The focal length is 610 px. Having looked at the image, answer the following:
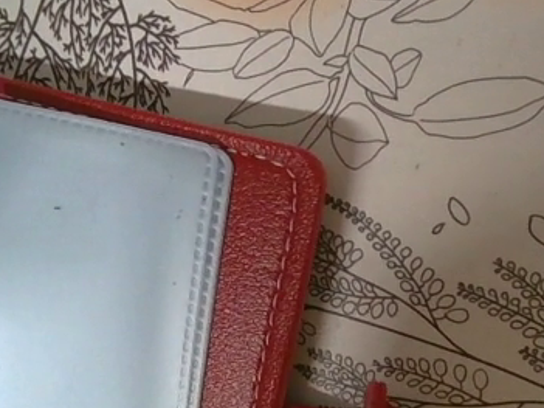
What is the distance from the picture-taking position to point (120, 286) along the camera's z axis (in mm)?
105

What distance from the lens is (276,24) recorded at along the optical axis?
0.095m

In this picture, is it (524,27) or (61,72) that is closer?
(524,27)

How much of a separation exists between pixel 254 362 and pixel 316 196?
2.9 centimetres

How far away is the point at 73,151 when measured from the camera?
0.104 metres

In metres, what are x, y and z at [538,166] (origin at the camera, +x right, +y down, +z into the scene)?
(0.038, -0.005, 0.083)

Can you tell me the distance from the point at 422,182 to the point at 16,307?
0.245ft

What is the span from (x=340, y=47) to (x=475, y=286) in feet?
0.136

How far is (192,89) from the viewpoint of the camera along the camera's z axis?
101 mm

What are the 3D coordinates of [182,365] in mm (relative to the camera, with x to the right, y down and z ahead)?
(-15, 27, 103)

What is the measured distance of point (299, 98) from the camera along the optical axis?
95 millimetres

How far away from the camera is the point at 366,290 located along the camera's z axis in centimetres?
9.4

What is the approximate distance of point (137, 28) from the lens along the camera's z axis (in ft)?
0.340

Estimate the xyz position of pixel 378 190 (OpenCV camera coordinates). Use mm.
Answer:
(16, -2, 92)

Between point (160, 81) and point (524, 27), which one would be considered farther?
point (160, 81)

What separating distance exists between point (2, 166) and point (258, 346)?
54 millimetres

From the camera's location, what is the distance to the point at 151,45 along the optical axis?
0.338ft

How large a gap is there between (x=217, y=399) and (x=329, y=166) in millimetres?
43

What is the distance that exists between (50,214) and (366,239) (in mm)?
54

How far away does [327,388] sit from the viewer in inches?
3.86
